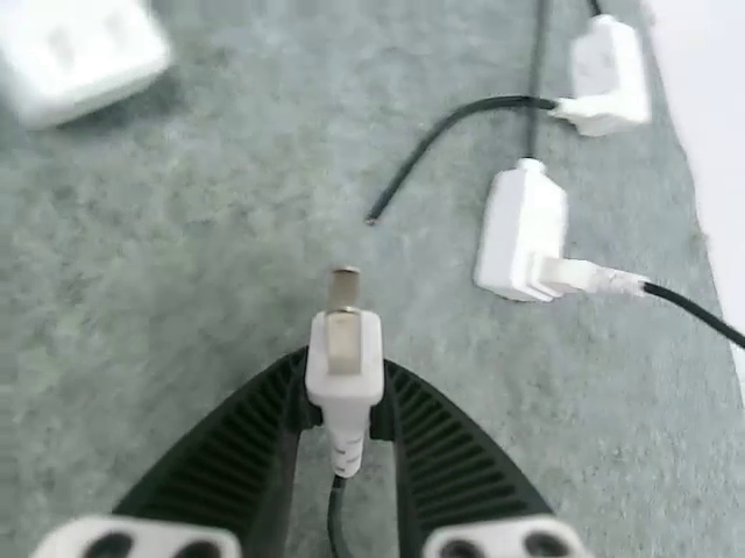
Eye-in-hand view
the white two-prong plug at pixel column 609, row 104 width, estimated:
38 millimetres.
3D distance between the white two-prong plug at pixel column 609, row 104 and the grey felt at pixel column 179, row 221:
206 millimetres.
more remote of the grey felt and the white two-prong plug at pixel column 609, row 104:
The white two-prong plug.
